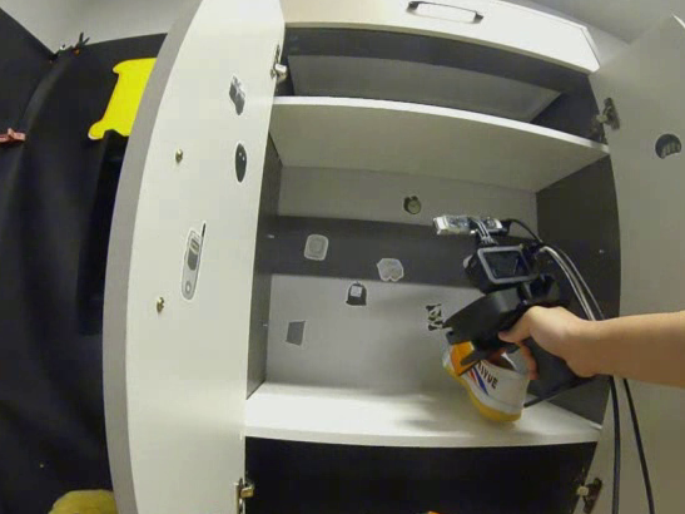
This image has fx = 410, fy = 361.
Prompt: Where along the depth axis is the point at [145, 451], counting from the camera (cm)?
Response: Approximately 17.7 cm

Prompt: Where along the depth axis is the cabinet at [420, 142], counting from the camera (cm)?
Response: Approximately 59.9 cm

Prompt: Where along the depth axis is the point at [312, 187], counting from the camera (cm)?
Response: Approximately 72.5 cm

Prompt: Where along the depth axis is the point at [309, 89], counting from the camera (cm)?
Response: Approximately 72.0 cm

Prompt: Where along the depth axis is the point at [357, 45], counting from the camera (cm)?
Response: Approximately 57.0 cm

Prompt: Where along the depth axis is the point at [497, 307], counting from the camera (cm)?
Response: Approximately 38.5 cm

